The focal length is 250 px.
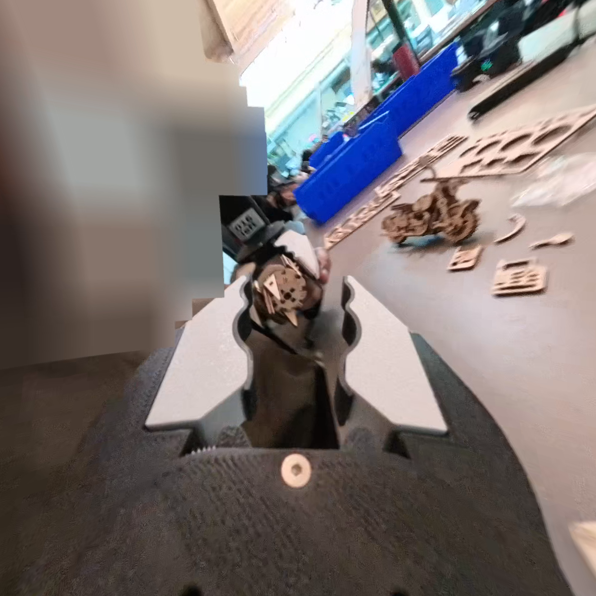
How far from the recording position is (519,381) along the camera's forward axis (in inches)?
5.55

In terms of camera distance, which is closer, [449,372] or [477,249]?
[449,372]

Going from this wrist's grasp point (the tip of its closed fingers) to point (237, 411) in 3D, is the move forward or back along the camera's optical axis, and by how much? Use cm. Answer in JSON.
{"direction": "back", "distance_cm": 8.3}

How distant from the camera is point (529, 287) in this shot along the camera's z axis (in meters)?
0.174

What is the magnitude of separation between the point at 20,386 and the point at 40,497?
7.3 centimetres

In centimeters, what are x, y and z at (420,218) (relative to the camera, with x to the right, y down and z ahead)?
(14.3, -9.3, 29.2)

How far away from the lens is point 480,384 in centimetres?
15.3

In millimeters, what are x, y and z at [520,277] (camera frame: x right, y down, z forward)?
(162, -15, 182)

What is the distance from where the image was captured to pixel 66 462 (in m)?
0.155

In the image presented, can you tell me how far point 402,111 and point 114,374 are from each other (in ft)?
3.292

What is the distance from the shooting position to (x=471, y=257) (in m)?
0.227

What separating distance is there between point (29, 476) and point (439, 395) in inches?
8.67

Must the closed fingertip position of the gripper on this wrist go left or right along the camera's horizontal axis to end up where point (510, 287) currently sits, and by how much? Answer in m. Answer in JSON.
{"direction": "right", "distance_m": 0.155}

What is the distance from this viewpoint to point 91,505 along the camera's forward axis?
4.8 cm

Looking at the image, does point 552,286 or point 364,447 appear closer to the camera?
point 364,447

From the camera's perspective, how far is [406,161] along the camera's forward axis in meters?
0.583

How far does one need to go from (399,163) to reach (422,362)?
0.671 metres

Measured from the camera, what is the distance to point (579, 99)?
0.292 m

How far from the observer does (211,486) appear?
0.047 meters

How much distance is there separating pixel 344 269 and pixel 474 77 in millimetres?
666

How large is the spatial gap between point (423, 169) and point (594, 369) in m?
0.450

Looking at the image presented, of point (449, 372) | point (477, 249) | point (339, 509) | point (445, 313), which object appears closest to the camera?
point (339, 509)

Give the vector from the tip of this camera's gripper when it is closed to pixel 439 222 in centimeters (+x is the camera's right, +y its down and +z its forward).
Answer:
(15.1, -6.6, 11.5)

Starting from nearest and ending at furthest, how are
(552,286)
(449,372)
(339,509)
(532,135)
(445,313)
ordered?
1. (339,509)
2. (449,372)
3. (552,286)
4. (445,313)
5. (532,135)

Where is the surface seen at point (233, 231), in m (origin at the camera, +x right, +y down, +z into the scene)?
(-0.080, -0.082, 0.308)

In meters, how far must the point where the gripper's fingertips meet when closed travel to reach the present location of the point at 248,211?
0.179
